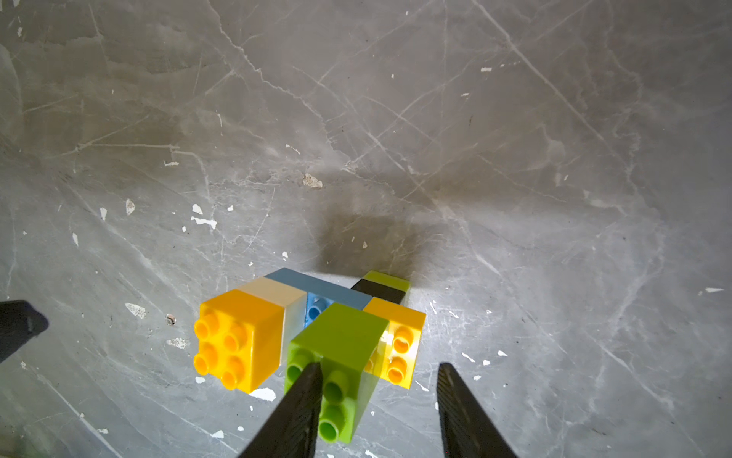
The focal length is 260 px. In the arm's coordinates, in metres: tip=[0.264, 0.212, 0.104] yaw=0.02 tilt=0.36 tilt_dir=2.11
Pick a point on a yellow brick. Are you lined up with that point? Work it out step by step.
Yellow brick: pixel (402, 336)
Spot straight below the gripper: (384, 346)
Gap right in the picture ≈ 0.007 m
Gap up in the picture ≈ 0.003 m
Picture right, in the arm's axes = (cos(yaw), sin(yaw)) = (cos(0.02), sin(0.02)) = (1.000, 0.020)
Picture up, in the arm's axes = (-sin(yaw), cos(yaw)) = (-0.020, 1.000)
Move = gap right × picture right + gap up × picture up = 0.007 × (1.000, 0.020) + 0.003 × (-0.020, 1.000) = (0.007, 0.003) m
Target = tip + move = (0.264, 0.212) + (0.007, 0.003) = (0.271, 0.215) m
Length of the move = √(0.007² + 0.003²) = 0.008 m
Lined up (within 0.02 m)? 0.008 < 0.02, so yes
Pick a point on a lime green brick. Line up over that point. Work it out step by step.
Lime green brick: pixel (377, 277)
Spot straight below the gripper: (384, 346)
Gap right in the picture ≈ -0.015 m
Gap up in the picture ≈ 0.007 m
Picture right, in the arm's axes = (cos(yaw), sin(yaw)) = (cos(0.02), sin(0.02)) = (1.000, 0.020)
Picture up, in the arm's axes = (-sin(yaw), cos(yaw)) = (-0.020, 1.000)
Move = gap right × picture right + gap up × picture up = -0.015 × (1.000, 0.020) + 0.007 × (-0.020, 1.000) = (-0.015, 0.007) m
Target = tip + move = (0.264, 0.212) + (-0.015, 0.007) = (0.249, 0.219) m
Length of the move = √((-0.015)² + 0.007²) = 0.017 m
Lined up before moving (within 0.02 m)? 0.017 < 0.02, so yes
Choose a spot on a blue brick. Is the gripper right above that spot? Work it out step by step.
Blue brick: pixel (326, 293)
Spot straight below the gripper: (384, 346)
Gap right in the picture ≈ -0.034 m
Gap up in the picture ≈ 0.014 m
Picture right, in the arm's axes = (cos(yaw), sin(yaw)) = (cos(0.02), sin(0.02)) = (1.000, 0.020)
Picture up, in the arm's axes = (-sin(yaw), cos(yaw)) = (-0.020, 1.000)
Move = gap right × picture right + gap up × picture up = -0.034 × (1.000, 0.020) + 0.014 × (-0.020, 1.000) = (-0.034, 0.013) m
Target = tip + move = (0.264, 0.212) + (-0.034, 0.013) = (0.230, 0.225) m
Length of the move = √((-0.034)² + 0.013²) = 0.036 m
Lined up (within 0.02 m)? 0.036 ≥ 0.02, so no
